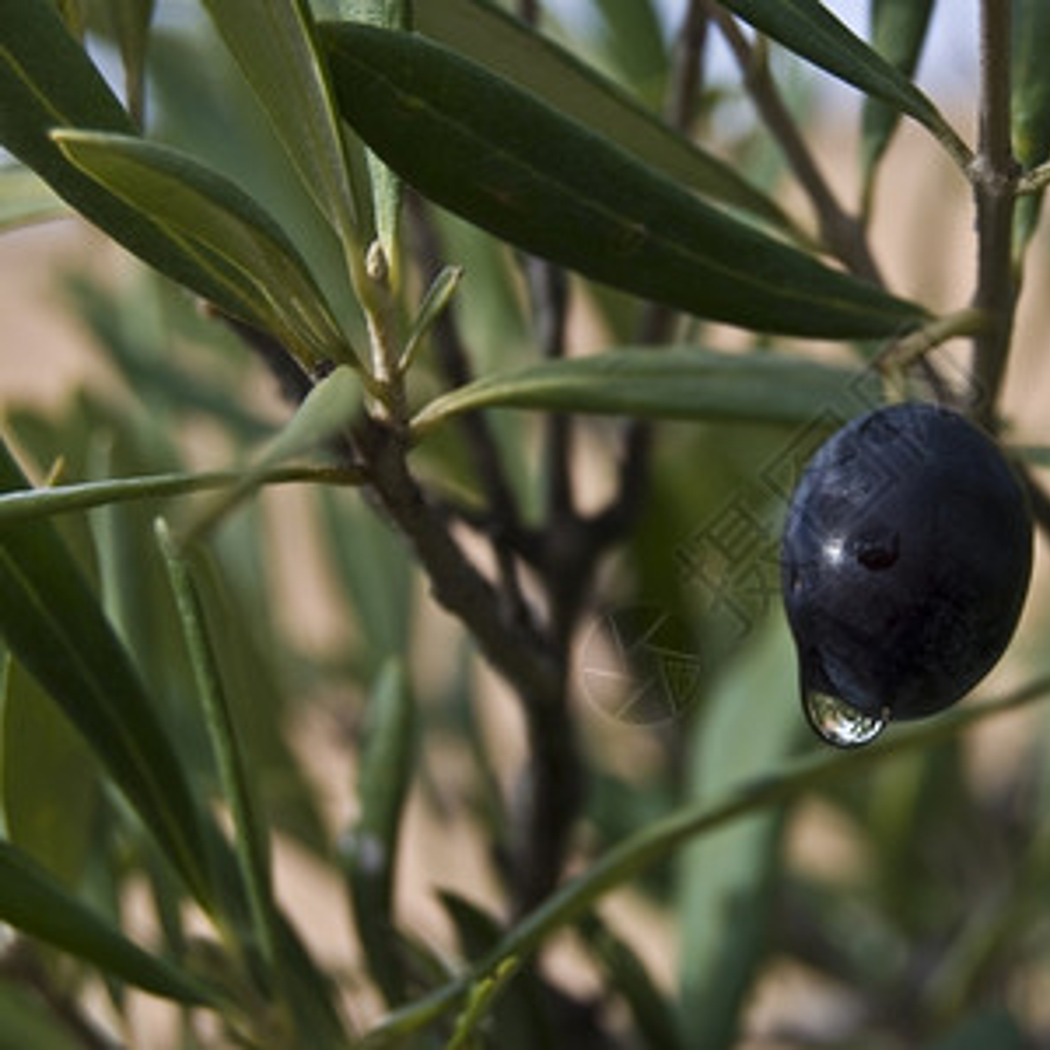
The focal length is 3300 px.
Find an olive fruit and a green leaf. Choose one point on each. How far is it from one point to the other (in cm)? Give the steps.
Olive fruit: at (901, 568), depth ≈ 20.0 cm
Green leaf: at (582, 194), depth ≈ 20.6 cm
Gap across the image ≈ 3.0 cm
Depth gap = 20.6 − 20.0 = 0.6 cm
Distance = √(gap across the image² + depth gap²) = √(3.0² + 0.6²) = 3.1 cm
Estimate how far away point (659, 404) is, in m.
0.217
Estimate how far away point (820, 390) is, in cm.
22.8
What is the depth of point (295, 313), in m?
0.207
